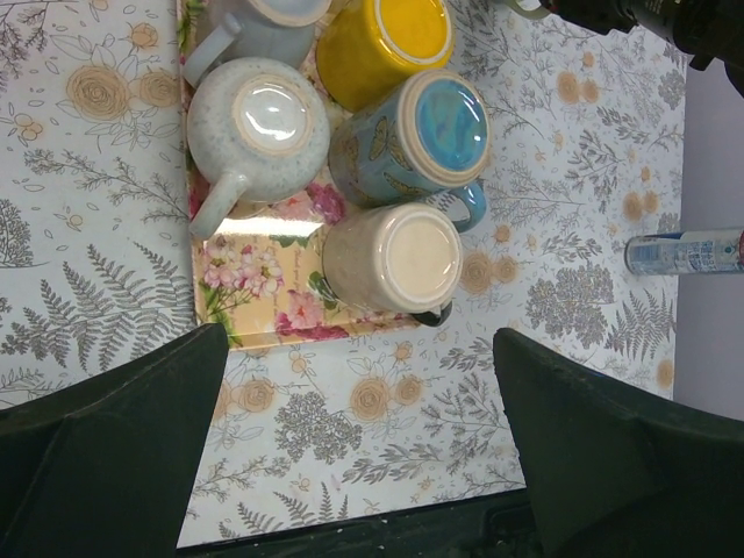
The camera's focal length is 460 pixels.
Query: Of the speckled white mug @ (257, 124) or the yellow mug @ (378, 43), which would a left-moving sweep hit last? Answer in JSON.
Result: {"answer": "the speckled white mug"}
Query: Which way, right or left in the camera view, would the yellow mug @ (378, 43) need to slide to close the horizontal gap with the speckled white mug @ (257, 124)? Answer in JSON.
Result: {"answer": "left"}
